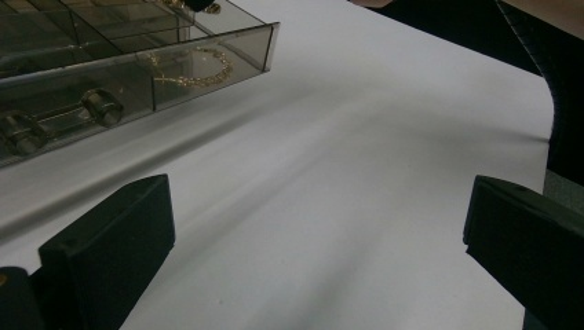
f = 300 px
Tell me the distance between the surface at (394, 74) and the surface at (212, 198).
The segment joining the surface at (394, 74) and the surface at (212, 198) has a length of 12 inches.
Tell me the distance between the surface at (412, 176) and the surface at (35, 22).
The segment joining the surface at (412, 176) and the surface at (35, 22) has a length of 10 inches.
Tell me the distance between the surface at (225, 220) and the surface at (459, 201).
The segment joining the surface at (225, 220) and the surface at (459, 201) has a length of 7 inches.
